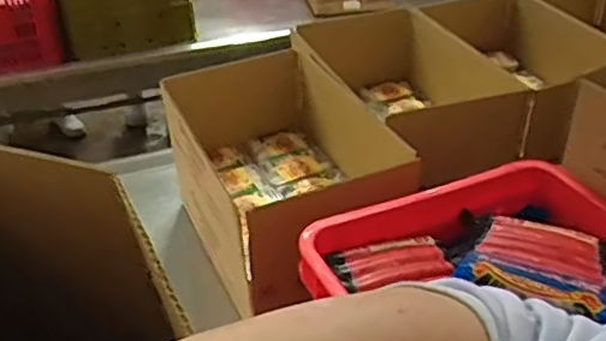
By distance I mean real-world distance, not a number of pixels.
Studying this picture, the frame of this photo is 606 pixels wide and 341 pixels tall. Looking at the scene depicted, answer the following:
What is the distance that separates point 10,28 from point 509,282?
1498 millimetres

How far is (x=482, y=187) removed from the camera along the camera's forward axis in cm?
88.1

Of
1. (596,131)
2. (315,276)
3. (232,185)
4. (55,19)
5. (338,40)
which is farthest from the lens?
(55,19)

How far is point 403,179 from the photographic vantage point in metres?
0.851

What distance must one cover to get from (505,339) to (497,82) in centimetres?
96.3

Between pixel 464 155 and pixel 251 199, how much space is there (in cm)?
34.4

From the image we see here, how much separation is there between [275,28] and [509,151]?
1177mm

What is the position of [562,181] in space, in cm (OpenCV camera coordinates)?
(31.4, 1.4, 82.6)

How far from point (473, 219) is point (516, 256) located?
0.094 m

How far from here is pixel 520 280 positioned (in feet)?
2.205

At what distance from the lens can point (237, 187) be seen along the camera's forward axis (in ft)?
3.625

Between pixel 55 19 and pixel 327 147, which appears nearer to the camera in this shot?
pixel 327 147

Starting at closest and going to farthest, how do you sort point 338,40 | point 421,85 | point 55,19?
point 421,85 < point 338,40 < point 55,19

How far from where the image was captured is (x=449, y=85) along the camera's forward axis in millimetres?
1237

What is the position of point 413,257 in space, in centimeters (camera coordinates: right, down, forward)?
(12.5, 9.9, 77.0)

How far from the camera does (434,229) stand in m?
0.821

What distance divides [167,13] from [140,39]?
10.0 cm

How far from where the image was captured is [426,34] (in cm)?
120.9

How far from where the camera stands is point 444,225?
827mm

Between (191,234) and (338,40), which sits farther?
(338,40)

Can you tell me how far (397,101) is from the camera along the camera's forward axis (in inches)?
51.67

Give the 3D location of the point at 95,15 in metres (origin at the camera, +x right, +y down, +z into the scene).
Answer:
(-0.535, -0.402, 1.722)
